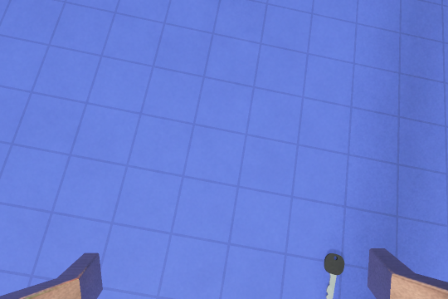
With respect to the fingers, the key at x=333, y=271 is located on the right.
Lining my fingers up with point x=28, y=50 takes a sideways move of twenty-two centimetres to the left.
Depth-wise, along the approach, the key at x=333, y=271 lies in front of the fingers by eighteen centimetres.
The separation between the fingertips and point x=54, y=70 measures thirty-two centimetres.
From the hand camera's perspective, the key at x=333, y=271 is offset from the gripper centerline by eleven centimetres down.
